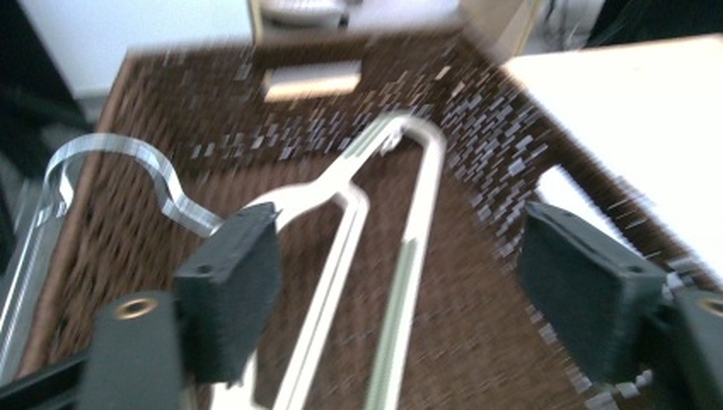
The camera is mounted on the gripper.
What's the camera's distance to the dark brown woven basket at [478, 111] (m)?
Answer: 0.305 m.
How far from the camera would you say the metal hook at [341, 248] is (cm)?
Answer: 28.7 cm.
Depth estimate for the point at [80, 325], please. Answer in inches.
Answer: 5.7 in.
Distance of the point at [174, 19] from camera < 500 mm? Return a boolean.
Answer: False
